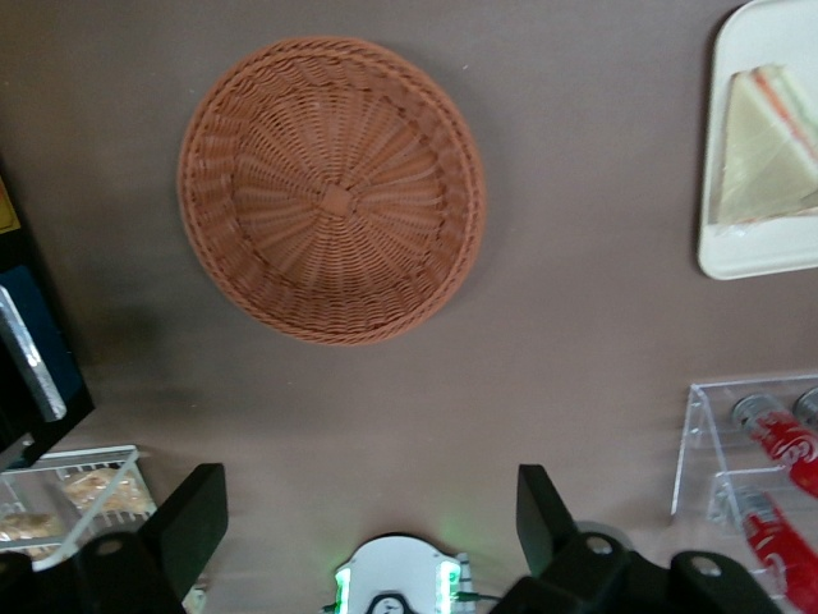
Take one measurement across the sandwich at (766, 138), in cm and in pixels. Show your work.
Physical span ≈ 14.7 cm
Endpoints: (766, 65), (766, 218)
Apparent span = 218 - 65 = 153 px
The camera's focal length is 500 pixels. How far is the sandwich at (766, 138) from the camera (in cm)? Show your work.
Distance from the camera = focal length · physical span / apparent span = 500 · 14.7 / 153 = 48.0 cm
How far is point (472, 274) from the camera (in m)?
0.556
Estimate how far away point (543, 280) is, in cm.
55.7
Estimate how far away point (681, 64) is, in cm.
46.3
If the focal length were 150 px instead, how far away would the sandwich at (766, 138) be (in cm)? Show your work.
Distance from the camera = focal length · physical span / apparent span = 150 · 14.7 / 153 = 14.4 cm
